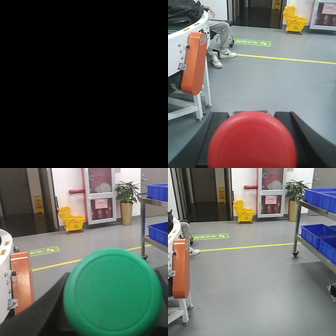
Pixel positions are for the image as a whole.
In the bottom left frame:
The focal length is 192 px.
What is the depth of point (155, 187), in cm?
216.7
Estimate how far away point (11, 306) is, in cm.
90.4
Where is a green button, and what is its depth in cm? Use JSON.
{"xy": [113, 292], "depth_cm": 7.9}
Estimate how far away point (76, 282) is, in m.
0.08
